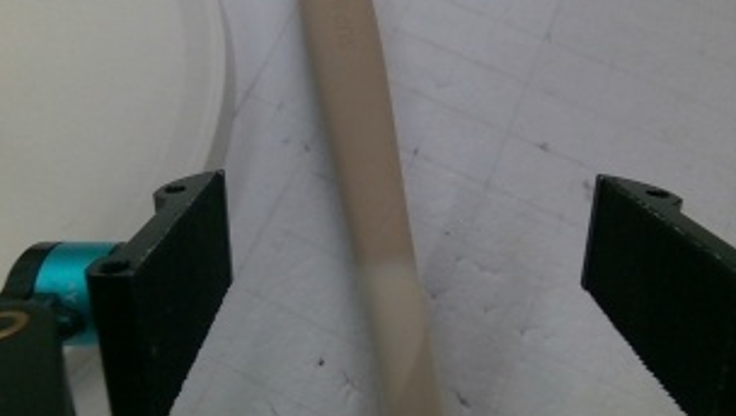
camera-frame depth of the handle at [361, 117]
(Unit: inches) 6 inches
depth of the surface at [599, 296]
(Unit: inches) 4 inches
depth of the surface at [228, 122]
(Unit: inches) 6 inches
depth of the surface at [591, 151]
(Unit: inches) 7 inches
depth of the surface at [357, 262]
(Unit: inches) 5 inches
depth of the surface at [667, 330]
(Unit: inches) 3 inches
